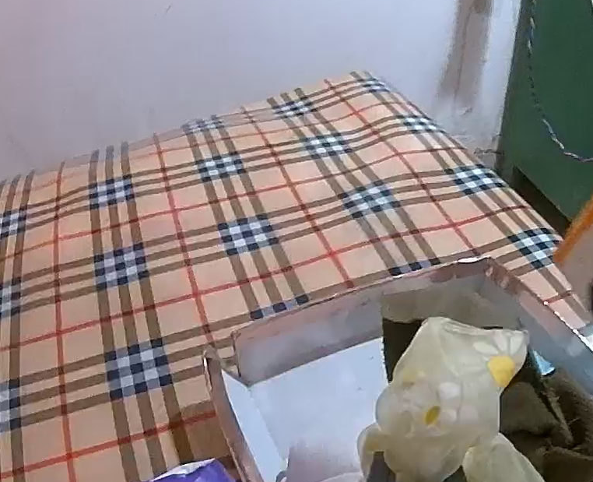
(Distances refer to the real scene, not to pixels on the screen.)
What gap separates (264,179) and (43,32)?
60.0cm

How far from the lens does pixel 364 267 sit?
39.2 cm

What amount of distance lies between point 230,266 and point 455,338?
283 millimetres

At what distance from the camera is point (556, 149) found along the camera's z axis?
0.995 m

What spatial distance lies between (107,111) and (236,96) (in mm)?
228

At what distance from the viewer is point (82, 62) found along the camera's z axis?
2.916ft

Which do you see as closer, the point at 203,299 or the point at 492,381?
the point at 492,381

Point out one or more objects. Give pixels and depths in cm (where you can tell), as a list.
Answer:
- crumpled pale yellow plastic bag (447, 397): 12.1 cm
- dark olive cloth (571, 424)
- plaid bedspread (65, 269): 40.9 cm
- clear plastic box (299, 346)

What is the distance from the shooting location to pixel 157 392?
1.056 ft

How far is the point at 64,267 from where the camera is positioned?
16.15 inches

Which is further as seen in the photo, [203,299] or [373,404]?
[203,299]

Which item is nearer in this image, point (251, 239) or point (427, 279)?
point (427, 279)

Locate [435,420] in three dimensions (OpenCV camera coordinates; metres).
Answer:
(0.029, 0.039, 0.118)

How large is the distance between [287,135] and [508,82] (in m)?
0.760

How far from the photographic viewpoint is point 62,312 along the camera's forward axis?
37.4 cm

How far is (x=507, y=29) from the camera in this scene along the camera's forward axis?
1061 millimetres

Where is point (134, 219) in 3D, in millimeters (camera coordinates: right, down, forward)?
(-129, -19, 449)

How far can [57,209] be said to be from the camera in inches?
18.48
